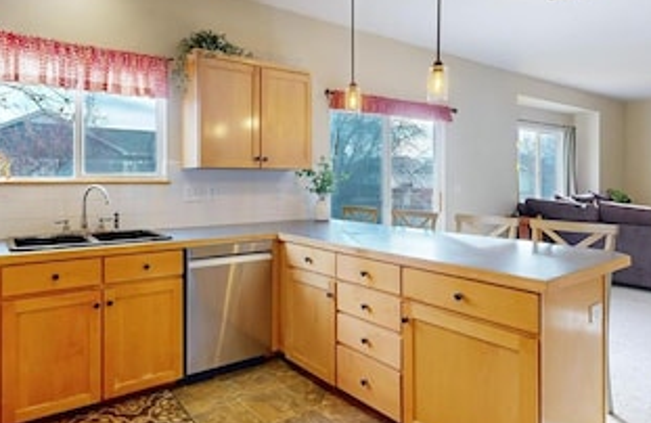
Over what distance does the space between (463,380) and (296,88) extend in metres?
2.40

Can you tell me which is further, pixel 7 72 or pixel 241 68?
pixel 241 68

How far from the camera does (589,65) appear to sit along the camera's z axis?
6.19 meters

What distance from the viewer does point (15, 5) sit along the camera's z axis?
2651mm

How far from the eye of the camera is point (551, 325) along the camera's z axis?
5.70 ft

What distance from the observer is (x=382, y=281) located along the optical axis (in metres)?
2.30

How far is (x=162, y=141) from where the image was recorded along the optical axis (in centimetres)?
323

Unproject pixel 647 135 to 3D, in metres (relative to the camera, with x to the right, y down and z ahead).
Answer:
(5.23, -1.22, 8.75)

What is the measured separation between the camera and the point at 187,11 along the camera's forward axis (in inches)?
132

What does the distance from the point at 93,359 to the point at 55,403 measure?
26 cm

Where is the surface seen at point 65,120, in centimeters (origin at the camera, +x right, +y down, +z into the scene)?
(-163, -56, 287)

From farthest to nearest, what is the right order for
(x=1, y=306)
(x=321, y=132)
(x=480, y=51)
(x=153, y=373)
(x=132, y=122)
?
(x=480, y=51)
(x=321, y=132)
(x=132, y=122)
(x=153, y=373)
(x=1, y=306)

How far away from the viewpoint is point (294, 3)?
150 inches

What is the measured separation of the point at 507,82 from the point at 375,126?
225cm

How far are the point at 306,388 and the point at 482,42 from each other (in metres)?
3.92

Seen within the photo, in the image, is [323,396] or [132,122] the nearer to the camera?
[323,396]

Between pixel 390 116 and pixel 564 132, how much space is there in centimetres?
460

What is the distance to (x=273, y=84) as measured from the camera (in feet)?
11.4

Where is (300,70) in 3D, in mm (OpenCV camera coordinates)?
(-221, -1028, 3633)

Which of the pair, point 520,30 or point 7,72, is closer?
point 7,72

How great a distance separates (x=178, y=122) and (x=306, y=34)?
142cm

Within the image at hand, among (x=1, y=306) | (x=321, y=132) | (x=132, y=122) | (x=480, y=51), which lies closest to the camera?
(x=1, y=306)

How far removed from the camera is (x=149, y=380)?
2.48 meters
